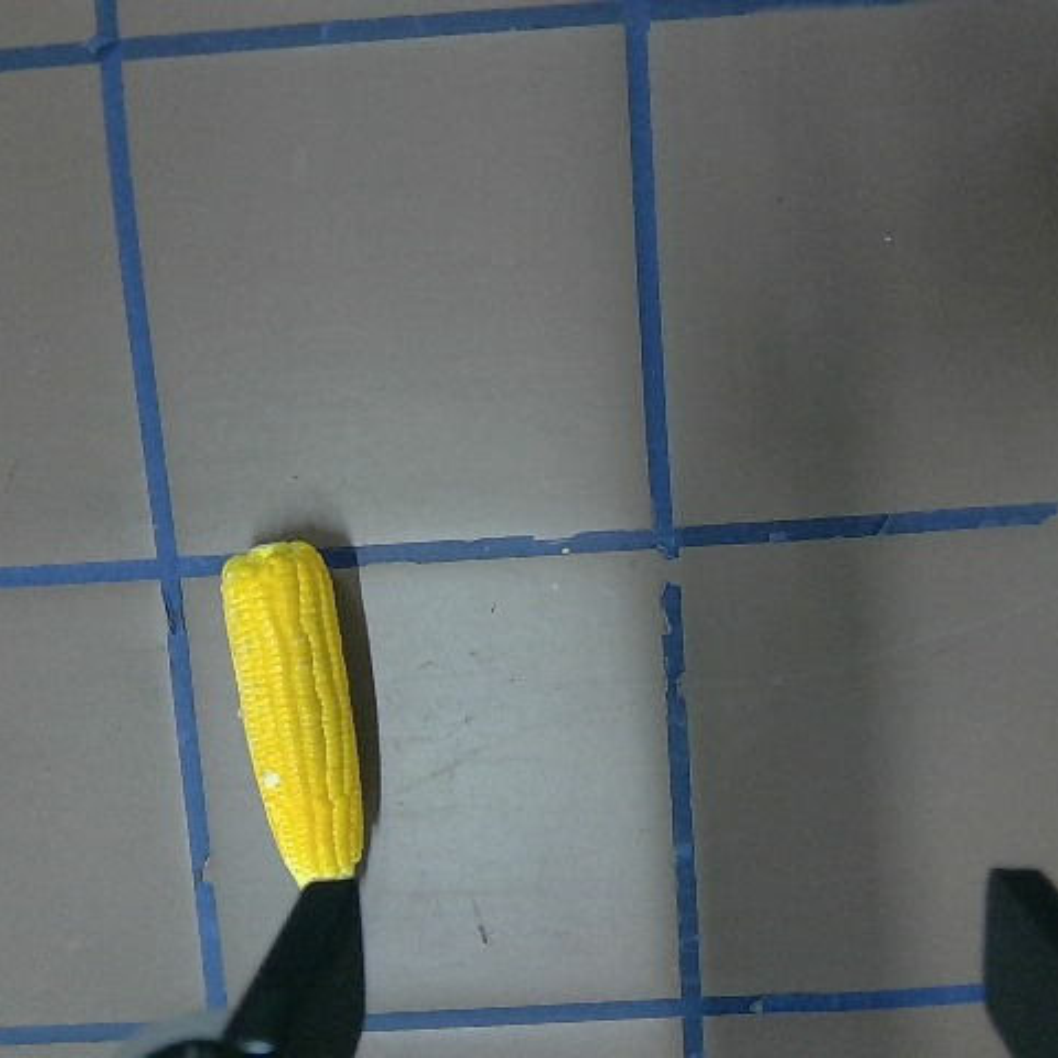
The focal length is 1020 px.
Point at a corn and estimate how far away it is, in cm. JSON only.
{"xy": [278, 594], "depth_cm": 45.8}
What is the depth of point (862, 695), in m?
0.500
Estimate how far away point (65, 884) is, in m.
0.524
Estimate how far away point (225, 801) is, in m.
0.517
